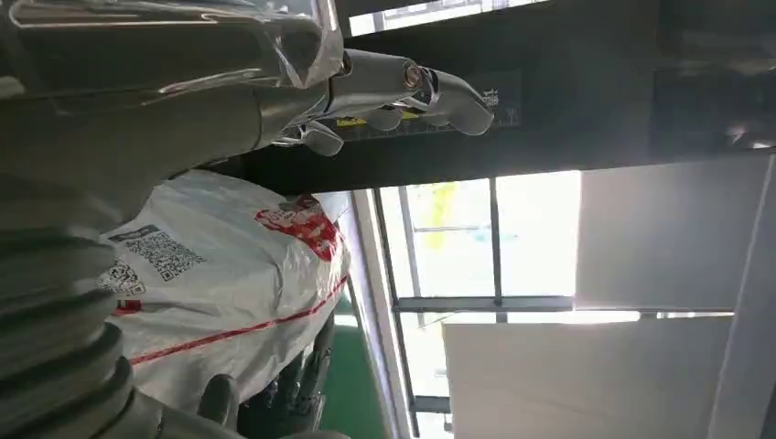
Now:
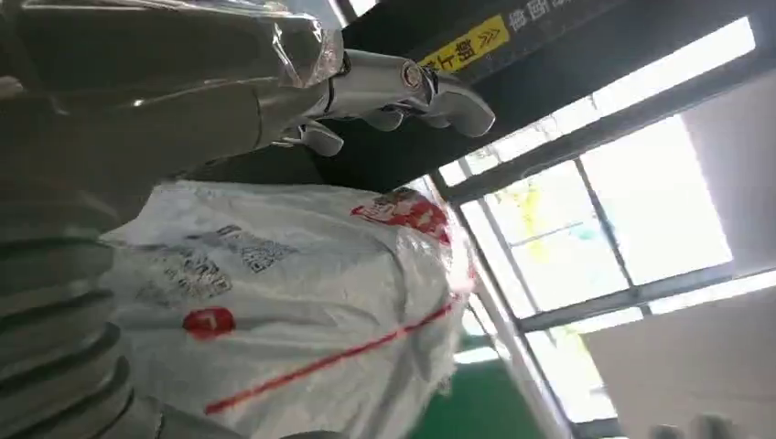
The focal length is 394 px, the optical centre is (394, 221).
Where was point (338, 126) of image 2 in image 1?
hidden
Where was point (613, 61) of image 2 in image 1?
[493, 168]
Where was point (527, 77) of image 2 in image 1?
[432, 154]
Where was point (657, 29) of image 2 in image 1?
[527, 159]
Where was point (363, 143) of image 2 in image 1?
[290, 151]
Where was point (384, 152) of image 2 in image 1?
[306, 165]
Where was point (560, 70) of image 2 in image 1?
[456, 159]
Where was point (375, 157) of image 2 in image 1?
[297, 167]
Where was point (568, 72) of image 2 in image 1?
[461, 163]
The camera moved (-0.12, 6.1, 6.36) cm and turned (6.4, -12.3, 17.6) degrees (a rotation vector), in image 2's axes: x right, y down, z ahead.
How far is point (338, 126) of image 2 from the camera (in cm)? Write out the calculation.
In image 1: hidden, so can't triangulate
Depth ≈ 33.0 cm
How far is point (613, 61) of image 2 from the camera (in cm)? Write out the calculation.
In image 1: (493, 168)
Lens distortion: small
With the camera's turn undone = (493, 168) rotated by (-6.4, 12.3, -17.6) degrees = (570, 167)
Parallax in y = 167 − 61 = 106 px
Pixels from centre = 167 − 221 = -54 px
Depth = (focal length × move down − pixels from centre × move ahead) ÷ parallax = (394 × 6.1 − (-54) × 6.36) ÷ 106 = (2403.4 − (-343.44)) ÷ 106 = 2746.84 ÷ 106 = 25.9 cm
